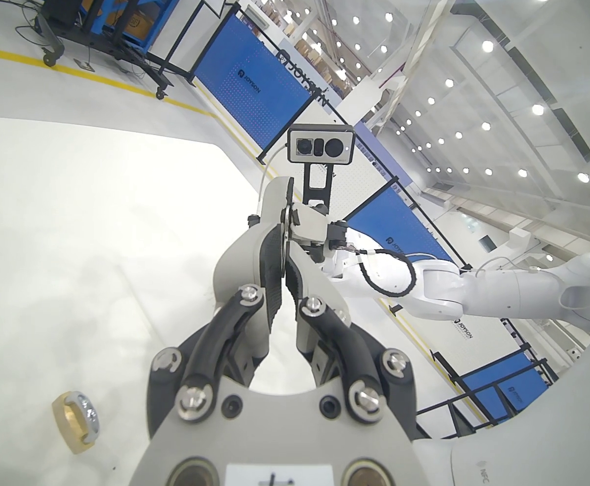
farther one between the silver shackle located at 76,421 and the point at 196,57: the point at 196,57
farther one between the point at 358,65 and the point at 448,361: the point at 358,65
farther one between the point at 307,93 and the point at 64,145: the point at 307,93
